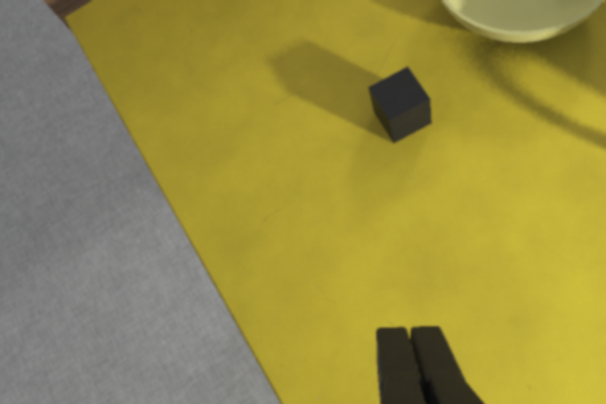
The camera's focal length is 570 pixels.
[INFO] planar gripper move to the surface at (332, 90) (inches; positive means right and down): -1.3, -3.9
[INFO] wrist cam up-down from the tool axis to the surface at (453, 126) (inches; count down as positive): -2.7
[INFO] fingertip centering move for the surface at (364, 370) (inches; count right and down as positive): -0.4, +3.5
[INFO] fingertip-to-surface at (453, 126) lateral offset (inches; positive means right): +2.3
